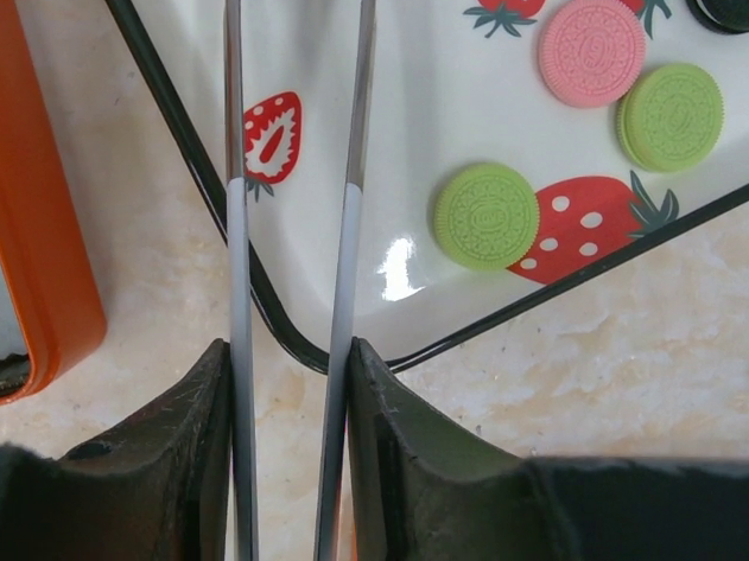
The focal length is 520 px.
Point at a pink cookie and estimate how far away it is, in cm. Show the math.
Position in the image: (592, 44)
Edge pixels: (539, 51), (645, 51)
Span in pixels = 645 − 539 = 106 px
Actual span ≈ 4.5 cm
Distance from the camera = focal length × actual span ÷ span in pixels = 520 × 4.5 ÷ 106 = 22.1 cm
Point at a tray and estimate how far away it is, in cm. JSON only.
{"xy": [467, 110], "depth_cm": 21.4}
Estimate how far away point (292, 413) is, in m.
0.226
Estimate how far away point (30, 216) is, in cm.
17.0
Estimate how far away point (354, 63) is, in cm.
20.8
